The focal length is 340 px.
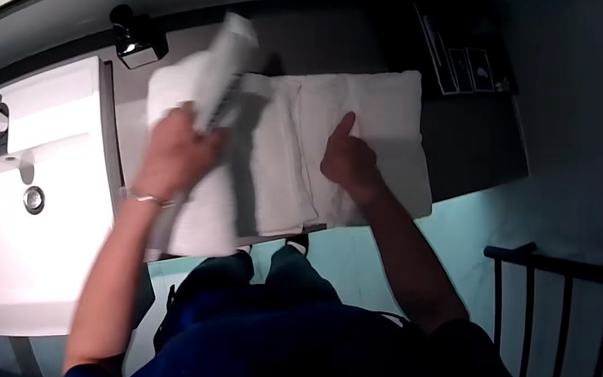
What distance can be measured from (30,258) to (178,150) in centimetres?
55.7

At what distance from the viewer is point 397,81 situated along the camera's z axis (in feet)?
1.75

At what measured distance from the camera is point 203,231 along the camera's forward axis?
1.249 feet

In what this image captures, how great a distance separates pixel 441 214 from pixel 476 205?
7.01 inches

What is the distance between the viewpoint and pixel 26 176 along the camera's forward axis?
530 mm

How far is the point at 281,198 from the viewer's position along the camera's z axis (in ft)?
1.76

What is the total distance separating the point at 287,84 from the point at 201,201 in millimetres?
273

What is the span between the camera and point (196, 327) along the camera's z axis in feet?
0.93

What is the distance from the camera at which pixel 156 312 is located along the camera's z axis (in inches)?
21.54

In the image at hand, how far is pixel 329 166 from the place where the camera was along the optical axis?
49.4cm

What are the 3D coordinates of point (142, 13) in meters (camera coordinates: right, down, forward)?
(-0.262, -0.294, 0.462)

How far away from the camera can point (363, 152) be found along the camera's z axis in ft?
1.59

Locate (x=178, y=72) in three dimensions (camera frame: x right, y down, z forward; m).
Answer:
(-0.158, -0.151, 0.398)

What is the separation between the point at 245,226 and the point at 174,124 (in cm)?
23.2

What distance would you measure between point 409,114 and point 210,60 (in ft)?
1.12

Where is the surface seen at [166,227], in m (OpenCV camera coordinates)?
(-0.160, 0.047, 0.377)

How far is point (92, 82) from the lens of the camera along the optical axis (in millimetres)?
461
